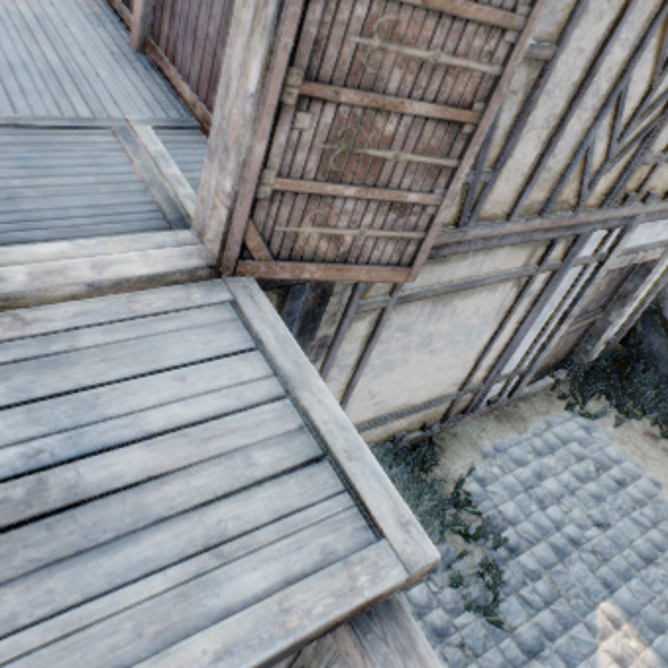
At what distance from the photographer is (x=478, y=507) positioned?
6502 mm

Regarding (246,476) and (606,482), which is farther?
(606,482)

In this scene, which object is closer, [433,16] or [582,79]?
[433,16]

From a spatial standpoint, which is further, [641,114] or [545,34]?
[641,114]

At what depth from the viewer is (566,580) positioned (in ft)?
21.1

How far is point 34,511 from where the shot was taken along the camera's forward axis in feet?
7.57

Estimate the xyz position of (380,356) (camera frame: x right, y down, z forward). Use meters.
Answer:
(0.40, 0.16, 5.32)

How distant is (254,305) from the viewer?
331 cm

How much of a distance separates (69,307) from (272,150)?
119 centimetres

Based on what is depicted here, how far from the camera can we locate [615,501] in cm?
734

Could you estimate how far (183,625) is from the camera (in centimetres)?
219

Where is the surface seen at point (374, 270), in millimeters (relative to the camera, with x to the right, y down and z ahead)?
(249, -396, 3698)

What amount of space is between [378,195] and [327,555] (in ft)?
5.85

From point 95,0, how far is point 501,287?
4735 mm

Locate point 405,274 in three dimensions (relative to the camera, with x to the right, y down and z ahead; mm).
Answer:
(448, -384, 3801)

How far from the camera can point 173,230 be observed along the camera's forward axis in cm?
376

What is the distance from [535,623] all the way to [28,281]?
17.4 feet

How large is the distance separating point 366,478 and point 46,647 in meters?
1.27

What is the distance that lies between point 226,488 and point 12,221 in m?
2.00

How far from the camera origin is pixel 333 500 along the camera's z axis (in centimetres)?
268

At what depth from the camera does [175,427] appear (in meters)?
2.70

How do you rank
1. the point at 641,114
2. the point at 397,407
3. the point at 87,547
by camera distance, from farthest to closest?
the point at 397,407 → the point at 641,114 → the point at 87,547

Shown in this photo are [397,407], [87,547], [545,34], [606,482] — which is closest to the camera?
[87,547]
